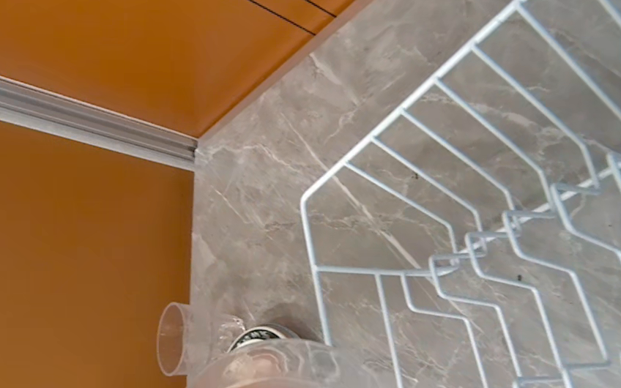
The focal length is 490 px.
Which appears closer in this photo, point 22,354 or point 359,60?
point 359,60

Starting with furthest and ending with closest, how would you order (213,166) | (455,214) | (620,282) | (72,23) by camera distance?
1. (213,166)
2. (72,23)
3. (455,214)
4. (620,282)

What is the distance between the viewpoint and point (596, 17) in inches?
14.04

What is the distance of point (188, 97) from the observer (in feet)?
2.505

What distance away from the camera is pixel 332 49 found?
1.912 feet

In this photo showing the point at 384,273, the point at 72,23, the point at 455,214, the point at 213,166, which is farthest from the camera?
the point at 213,166

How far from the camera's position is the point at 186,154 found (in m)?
0.862

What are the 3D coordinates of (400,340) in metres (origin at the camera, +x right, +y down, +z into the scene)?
(0.076, 0.119, 0.416)

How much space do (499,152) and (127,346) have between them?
594 millimetres

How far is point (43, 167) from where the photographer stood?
2.376ft

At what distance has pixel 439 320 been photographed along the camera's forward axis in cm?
39.0

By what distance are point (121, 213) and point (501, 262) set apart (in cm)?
60.7

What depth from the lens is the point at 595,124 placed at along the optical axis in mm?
339

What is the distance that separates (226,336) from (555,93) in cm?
46.1

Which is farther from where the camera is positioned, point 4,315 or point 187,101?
point 187,101

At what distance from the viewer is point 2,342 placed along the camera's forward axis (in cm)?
61.8

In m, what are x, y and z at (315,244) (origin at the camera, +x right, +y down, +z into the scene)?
(0.004, 0.053, 0.530)

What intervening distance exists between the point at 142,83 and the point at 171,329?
1.128ft

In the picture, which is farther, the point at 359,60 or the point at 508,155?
the point at 359,60

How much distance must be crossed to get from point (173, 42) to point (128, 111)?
18.5 cm

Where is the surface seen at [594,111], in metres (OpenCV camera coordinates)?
(0.179, -0.045, 0.341)

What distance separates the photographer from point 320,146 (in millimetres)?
561

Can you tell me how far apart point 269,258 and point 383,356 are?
0.698ft
